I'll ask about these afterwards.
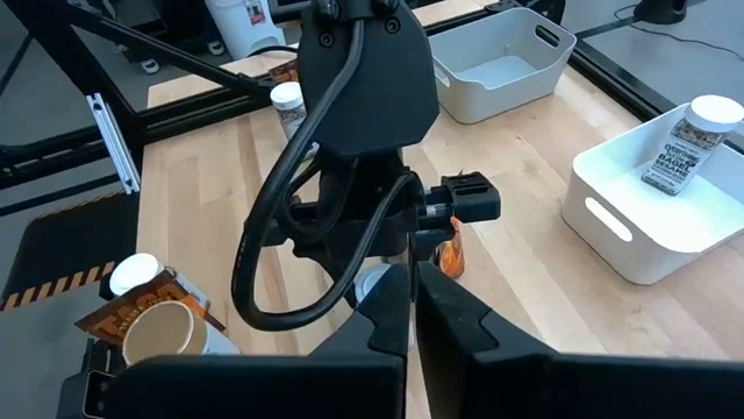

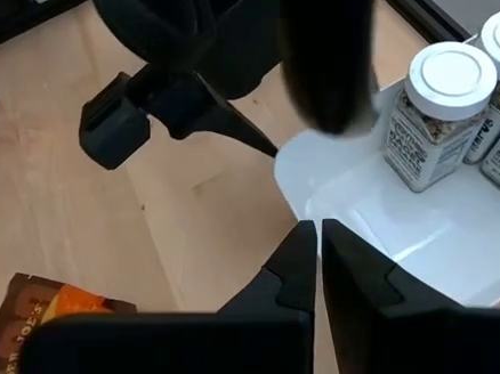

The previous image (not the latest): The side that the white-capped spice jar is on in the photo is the right.
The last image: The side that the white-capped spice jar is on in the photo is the right.
